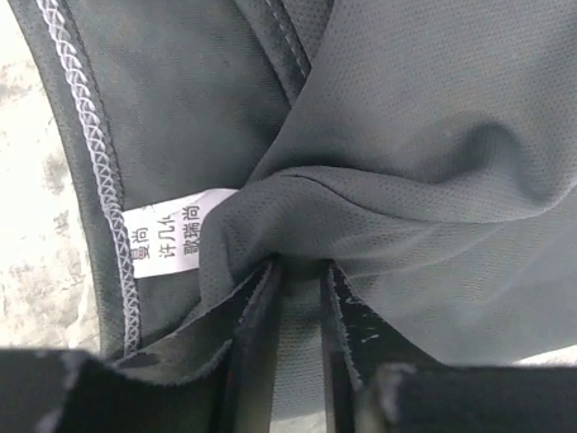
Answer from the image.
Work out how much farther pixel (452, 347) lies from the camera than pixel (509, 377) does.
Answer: 16.0 cm
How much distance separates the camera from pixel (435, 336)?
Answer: 18.7 cm
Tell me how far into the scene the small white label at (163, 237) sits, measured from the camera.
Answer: 13.9 cm
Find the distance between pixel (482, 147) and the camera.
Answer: 14.2 cm
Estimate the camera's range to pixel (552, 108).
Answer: 14.1 cm
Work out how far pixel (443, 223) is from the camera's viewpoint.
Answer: 14.8 cm
